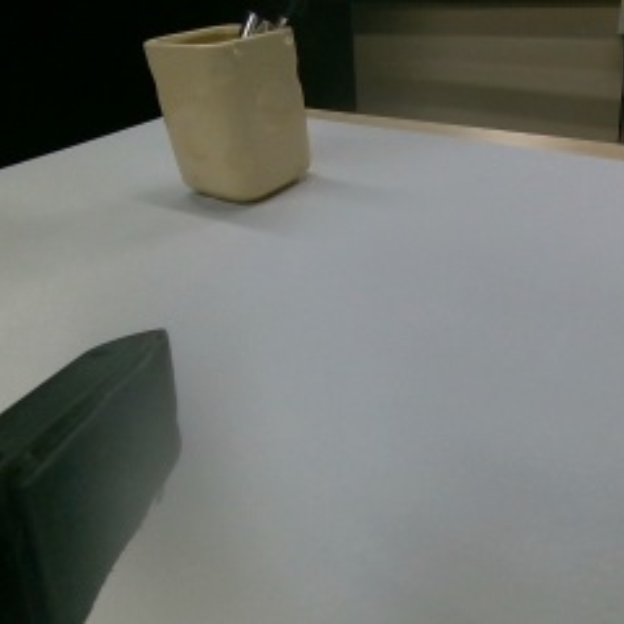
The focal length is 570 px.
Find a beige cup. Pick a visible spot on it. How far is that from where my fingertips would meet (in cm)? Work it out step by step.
Where the fingertips would meet: pixel (441, 344), depth ≈ 11.2 cm
Beige cup: pixel (224, 76), depth ≈ 35.9 cm
Forward = object depth - fingertip depth = 35.9 - 11.2 = 24.7 cm
Right of the fingertips ≈ -11.8 cm
Down from the fingertips ≈ -15.6 cm
Total distance = sqrt(forward^2 + right^2 + down^2) = sqrt(24.7^2 + (-11.8)^2 + (-15.6)^2) = 31.5 cm
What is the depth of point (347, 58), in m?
1.420
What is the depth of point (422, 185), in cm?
41.6
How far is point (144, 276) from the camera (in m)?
0.331
